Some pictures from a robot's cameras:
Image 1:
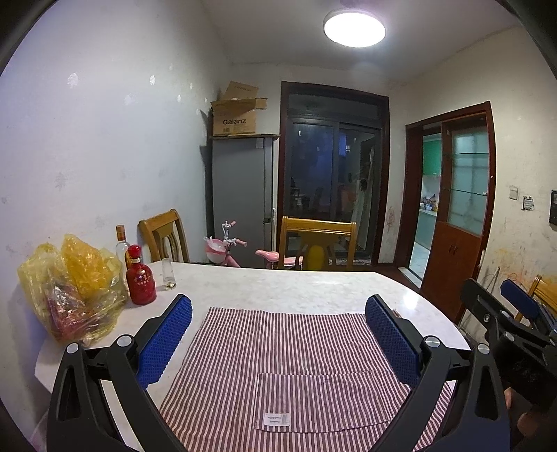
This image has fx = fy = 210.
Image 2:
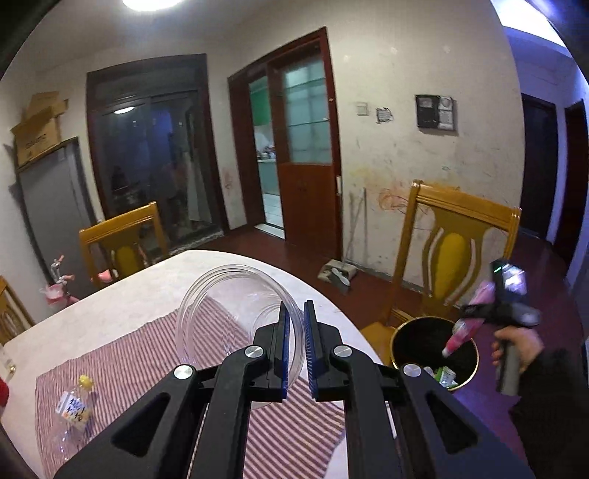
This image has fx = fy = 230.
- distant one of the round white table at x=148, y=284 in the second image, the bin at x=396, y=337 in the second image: The round white table.
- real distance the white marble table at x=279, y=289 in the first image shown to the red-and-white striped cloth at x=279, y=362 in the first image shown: 14.2 in.
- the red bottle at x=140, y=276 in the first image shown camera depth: 22.8 in.
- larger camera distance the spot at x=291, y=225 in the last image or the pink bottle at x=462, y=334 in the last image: The spot at x=291, y=225 in the last image.
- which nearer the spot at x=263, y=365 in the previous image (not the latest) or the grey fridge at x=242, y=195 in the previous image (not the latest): The spot at x=263, y=365 in the previous image (not the latest).
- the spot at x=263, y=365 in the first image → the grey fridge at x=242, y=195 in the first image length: 68.2 in.
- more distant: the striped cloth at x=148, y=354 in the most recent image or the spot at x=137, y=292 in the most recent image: The spot at x=137, y=292 in the most recent image.
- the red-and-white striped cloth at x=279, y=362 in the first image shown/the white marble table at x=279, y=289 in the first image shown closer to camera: The red-and-white striped cloth.
